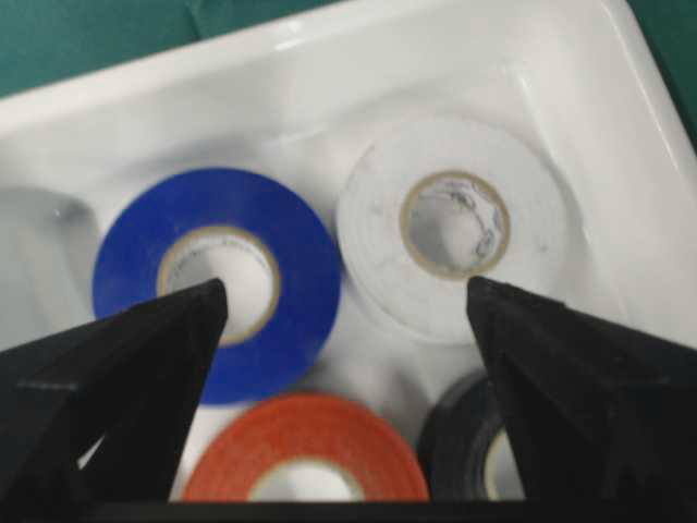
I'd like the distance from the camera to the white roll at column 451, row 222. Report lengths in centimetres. 24.5 cm
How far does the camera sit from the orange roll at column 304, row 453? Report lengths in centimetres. 20.7 cm
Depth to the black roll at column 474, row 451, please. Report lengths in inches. 8.7 in
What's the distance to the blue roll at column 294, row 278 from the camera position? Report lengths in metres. 0.221 m
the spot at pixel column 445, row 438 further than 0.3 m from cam no
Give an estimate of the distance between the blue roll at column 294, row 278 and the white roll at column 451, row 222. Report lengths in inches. 2.4 in
